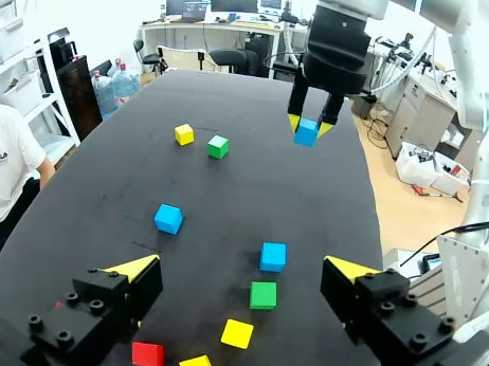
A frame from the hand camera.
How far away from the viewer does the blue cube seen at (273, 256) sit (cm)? 27.5 centimeters
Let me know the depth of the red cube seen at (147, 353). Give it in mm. 175 millimeters
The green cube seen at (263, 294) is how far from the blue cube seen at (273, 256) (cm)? 5.4 centimeters
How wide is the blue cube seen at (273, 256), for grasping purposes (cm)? 3.6 centimeters
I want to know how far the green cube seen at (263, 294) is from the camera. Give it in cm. 23.9 centimeters
